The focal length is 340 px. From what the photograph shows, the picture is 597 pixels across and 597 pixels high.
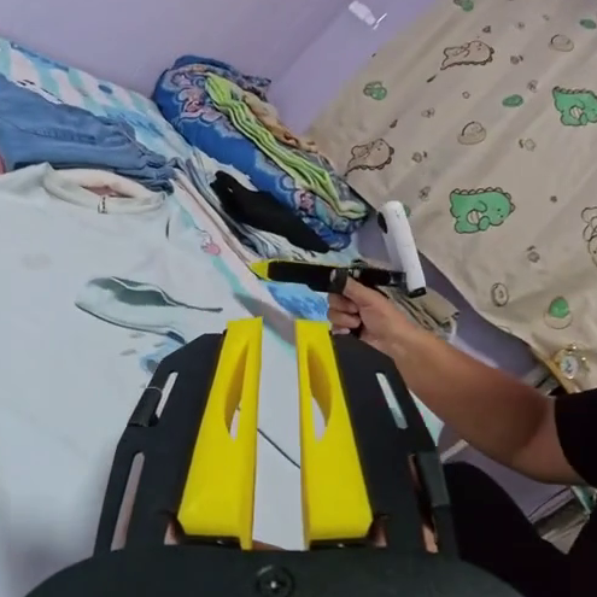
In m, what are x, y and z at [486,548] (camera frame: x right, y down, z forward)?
(0.315, 0.400, 0.410)

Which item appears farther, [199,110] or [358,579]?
[199,110]

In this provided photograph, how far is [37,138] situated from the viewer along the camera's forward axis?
37.3 centimetres

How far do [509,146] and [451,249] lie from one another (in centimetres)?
52.4

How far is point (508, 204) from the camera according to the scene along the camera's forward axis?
122.9cm

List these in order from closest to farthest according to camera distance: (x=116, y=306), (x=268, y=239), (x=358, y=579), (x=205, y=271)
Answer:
(x=358, y=579) < (x=116, y=306) < (x=205, y=271) < (x=268, y=239)

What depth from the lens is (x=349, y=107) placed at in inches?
60.98

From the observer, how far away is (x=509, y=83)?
3.841 feet

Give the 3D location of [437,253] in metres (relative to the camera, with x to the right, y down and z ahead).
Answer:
(0.581, -0.192, 1.353)

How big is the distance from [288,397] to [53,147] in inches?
19.35

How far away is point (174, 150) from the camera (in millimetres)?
1054

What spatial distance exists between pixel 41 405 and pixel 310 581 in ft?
0.86

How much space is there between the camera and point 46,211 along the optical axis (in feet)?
1.23

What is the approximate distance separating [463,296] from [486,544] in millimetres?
1063

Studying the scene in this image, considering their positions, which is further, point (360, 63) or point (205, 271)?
point (360, 63)

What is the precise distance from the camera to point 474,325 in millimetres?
1339

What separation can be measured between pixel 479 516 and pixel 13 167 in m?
0.90

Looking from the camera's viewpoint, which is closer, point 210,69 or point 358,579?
point 358,579

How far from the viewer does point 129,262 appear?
430 millimetres

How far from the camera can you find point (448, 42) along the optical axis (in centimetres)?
129.5

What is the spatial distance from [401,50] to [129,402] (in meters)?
1.89

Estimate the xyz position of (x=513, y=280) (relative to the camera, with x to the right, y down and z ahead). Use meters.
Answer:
(0.882, -0.085, 1.237)

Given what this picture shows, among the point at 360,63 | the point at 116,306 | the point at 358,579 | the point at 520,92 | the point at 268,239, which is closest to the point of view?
the point at 358,579
